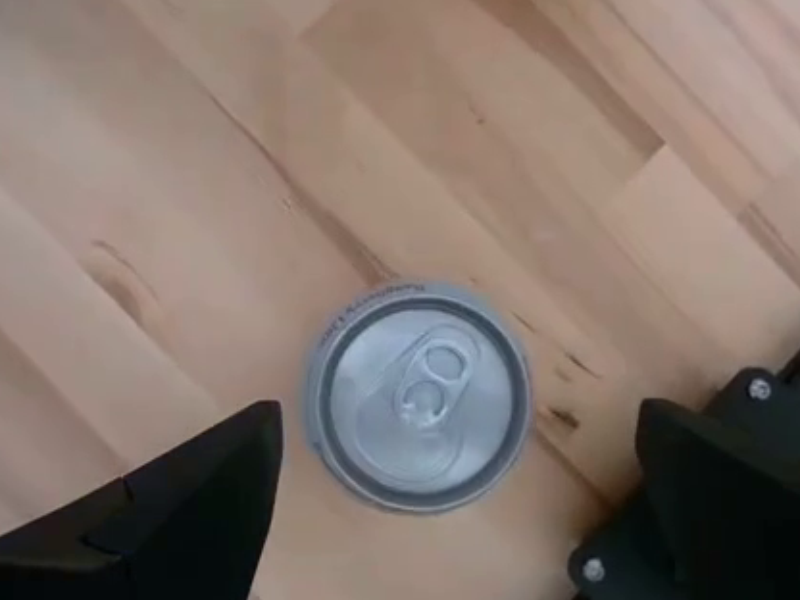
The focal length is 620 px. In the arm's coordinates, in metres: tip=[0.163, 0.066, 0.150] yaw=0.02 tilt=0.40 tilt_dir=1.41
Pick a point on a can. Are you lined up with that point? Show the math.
Can: at (420, 391)
Where the gripper would land: (440, 401)
Error right in the image ~ -0.004 m
Error up in the image ~ 0.002 m
Image right, in the arm's axes = (cos(yaw), sin(yaw)) = (cos(0.02), sin(0.02)) = (1.000, 0.020)
Image up, in the arm's axes = (-sin(yaw), cos(yaw)) = (-0.020, 1.000)
Move = error right * image right + error up * image up = -0.004 * (1.000, 0.020) + 0.002 * (-0.020, 1.000) = (-0.004, 0.002) m
Goal = tip + move = (0.163, 0.066) + (-0.004, 0.002) = (0.159, 0.068) m
Distance to move = sqrt((-0.004)**2 + 0.002**2) = 0.004 m
Lined up (within 0.02 m)? 0.004 < 0.02, so yes
